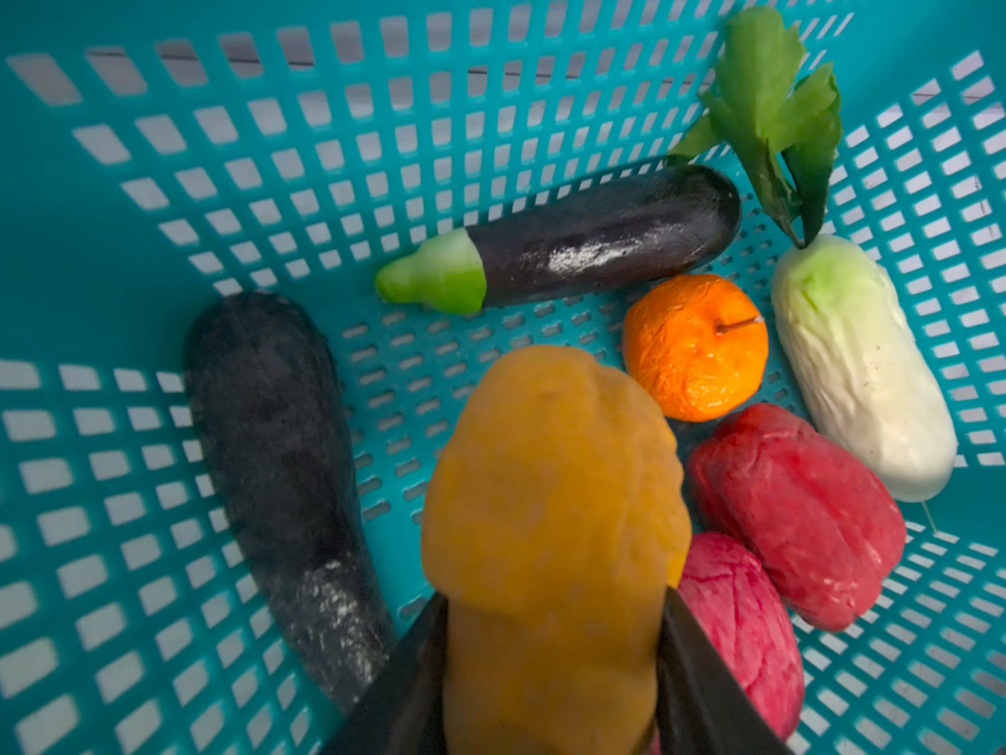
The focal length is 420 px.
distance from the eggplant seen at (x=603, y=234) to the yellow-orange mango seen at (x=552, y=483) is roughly 0.114 meters
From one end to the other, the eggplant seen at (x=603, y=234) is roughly 0.152 meters.
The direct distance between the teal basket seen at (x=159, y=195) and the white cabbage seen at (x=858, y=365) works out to 0.247 meters.
